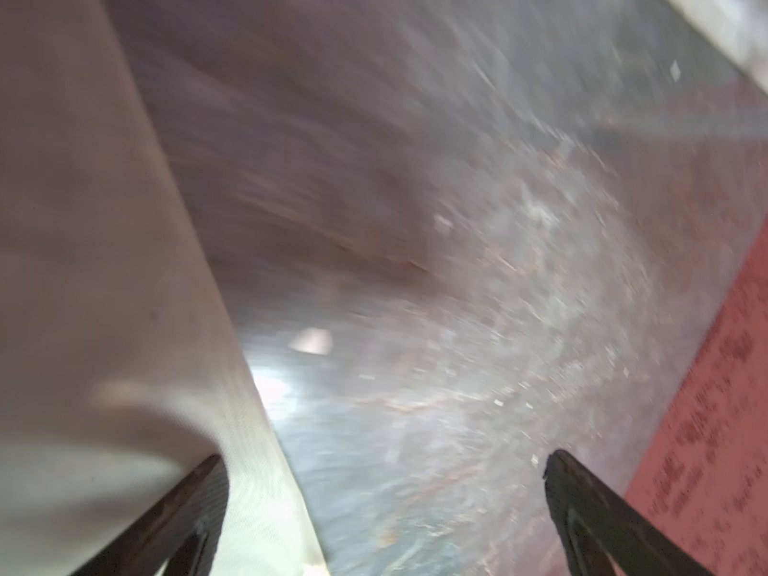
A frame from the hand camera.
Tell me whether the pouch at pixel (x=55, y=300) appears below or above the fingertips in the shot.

above

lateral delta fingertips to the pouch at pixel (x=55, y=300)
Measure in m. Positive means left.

+0.066

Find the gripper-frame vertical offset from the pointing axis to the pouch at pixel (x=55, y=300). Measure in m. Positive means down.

-0.057

